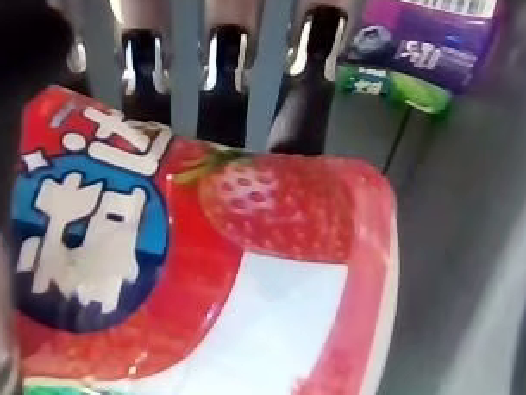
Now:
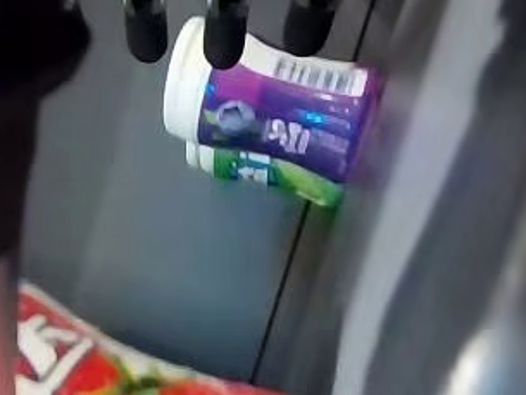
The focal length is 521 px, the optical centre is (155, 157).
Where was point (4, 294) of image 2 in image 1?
on the gripper
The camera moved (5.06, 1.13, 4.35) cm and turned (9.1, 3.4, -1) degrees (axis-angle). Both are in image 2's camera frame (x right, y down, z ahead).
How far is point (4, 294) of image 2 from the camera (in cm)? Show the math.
In image 1: it moves with the camera, so can't triangulate
Depth by eye ~ 7.9 cm
